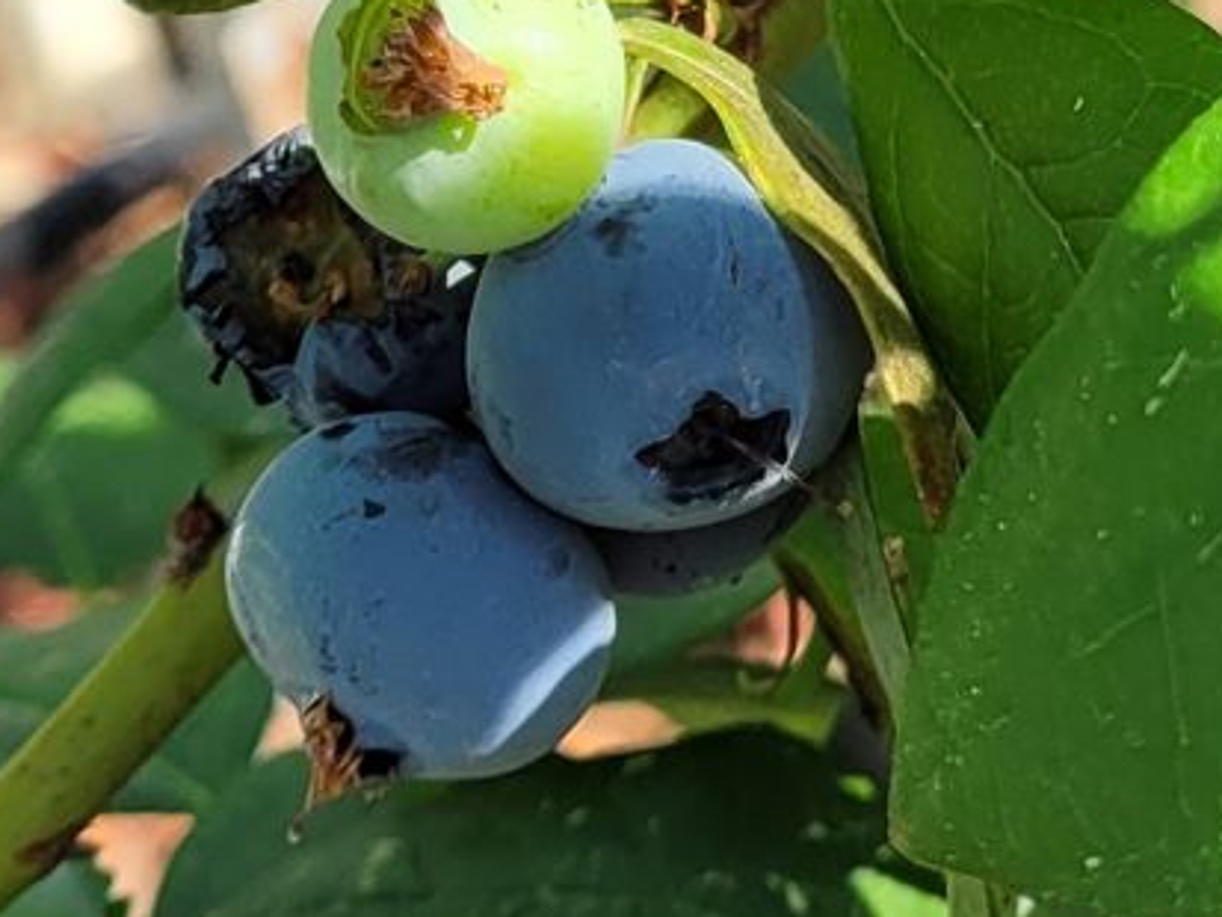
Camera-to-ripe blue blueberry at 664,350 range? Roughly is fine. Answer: 0.16m
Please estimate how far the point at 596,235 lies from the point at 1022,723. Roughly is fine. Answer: 0.03m
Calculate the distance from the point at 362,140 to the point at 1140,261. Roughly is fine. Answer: 0.03m
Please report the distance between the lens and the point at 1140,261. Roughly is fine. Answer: 0.15m
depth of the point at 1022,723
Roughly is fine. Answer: 0.15m
